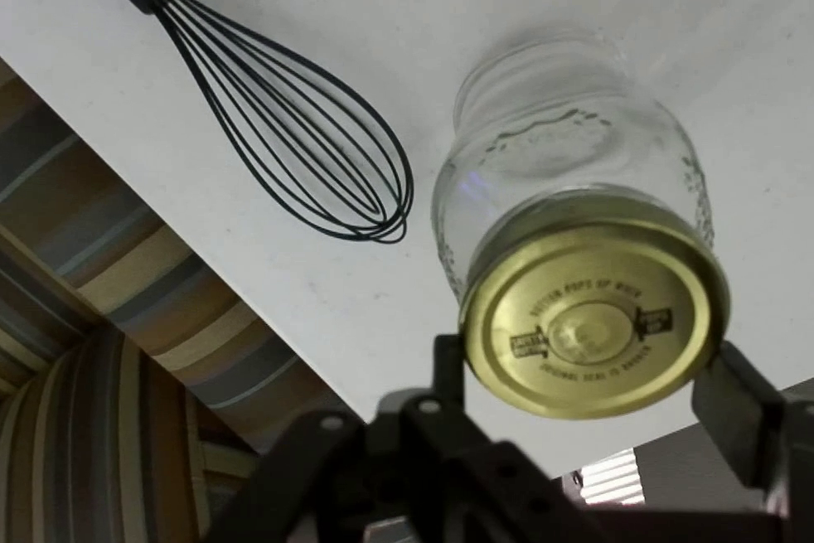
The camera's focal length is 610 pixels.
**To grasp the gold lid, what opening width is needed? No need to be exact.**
6 cm, roughly.

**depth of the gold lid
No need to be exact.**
It's about 15 cm away.

